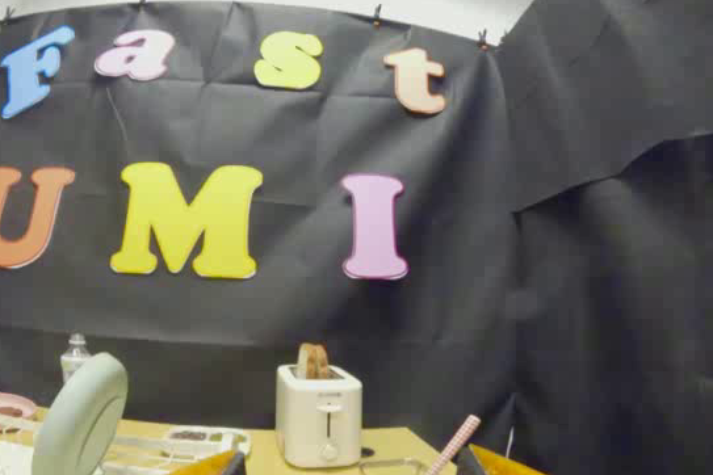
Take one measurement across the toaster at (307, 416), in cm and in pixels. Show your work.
Actual size ≈ 13.4 cm
Opposite edges: (276, 416), (360, 416)
Size in pixels = 360 - 276 = 84 px
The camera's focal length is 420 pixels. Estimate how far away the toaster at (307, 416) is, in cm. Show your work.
Distance = focal length · actual size / size in pixels = 420 · 13.4 / 84 = 67.0 cm
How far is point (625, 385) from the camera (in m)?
0.67
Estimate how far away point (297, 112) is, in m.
1.08
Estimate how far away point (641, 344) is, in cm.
64.6
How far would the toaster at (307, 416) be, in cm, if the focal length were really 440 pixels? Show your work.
Distance = focal length · actual size / size in pixels = 440 · 13.4 / 84 = 70.2 cm
